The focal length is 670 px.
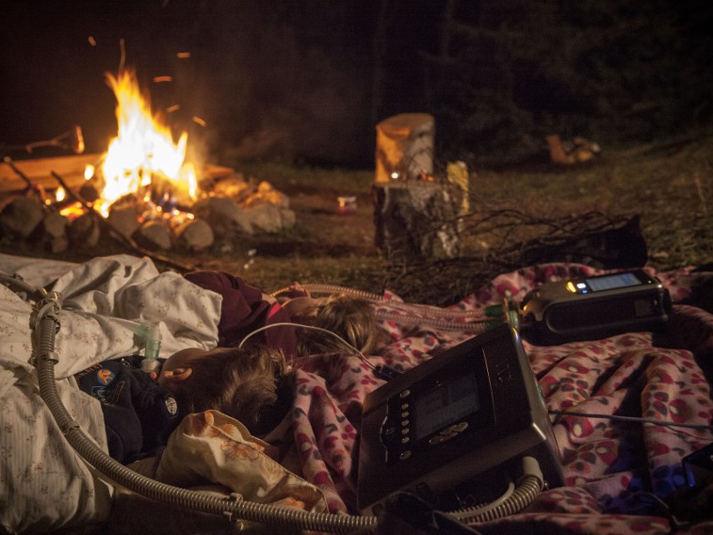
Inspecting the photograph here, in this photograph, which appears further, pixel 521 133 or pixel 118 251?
pixel 521 133

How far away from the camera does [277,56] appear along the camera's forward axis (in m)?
7.44

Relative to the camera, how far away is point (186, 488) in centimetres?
173

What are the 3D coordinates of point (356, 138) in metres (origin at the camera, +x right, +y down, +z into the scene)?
(0.00, -1.49, 7.80)

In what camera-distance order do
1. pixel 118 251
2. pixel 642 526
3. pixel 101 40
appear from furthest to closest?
pixel 101 40 > pixel 118 251 > pixel 642 526

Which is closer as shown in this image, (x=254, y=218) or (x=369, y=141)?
(x=254, y=218)

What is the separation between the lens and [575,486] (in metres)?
1.66

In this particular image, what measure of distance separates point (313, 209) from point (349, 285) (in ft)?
6.88

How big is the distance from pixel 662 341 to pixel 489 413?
49.5 inches

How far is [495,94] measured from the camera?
307 inches

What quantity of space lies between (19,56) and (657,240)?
663 centimetres

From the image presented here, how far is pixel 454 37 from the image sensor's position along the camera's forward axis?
25.0ft

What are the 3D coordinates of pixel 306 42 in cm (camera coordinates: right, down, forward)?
(-56, -250, 748)

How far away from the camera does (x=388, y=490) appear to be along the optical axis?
5.03 feet

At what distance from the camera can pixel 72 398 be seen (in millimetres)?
1833

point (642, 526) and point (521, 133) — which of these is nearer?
point (642, 526)

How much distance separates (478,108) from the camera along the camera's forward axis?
779 cm

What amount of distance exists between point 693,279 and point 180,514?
2.19 meters

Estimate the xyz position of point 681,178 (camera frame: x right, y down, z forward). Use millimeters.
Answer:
(2761, -756, 5760)

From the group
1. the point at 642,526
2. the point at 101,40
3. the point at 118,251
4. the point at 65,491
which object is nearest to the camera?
the point at 642,526

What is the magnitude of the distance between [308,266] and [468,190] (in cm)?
111

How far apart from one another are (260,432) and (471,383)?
2.32 ft

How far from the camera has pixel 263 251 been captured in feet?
15.3
